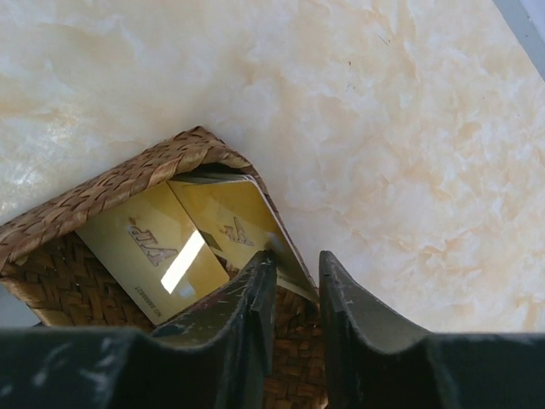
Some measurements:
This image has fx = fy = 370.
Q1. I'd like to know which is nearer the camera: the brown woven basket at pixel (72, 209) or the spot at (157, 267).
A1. the brown woven basket at pixel (72, 209)

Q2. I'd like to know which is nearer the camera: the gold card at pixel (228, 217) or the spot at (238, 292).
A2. the spot at (238, 292)

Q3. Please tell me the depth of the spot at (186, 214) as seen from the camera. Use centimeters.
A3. 21.4 cm

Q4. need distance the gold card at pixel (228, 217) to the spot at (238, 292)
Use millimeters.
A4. 68 mm

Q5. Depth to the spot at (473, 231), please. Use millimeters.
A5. 310 mm

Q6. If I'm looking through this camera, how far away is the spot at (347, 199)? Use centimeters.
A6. 26.1 cm

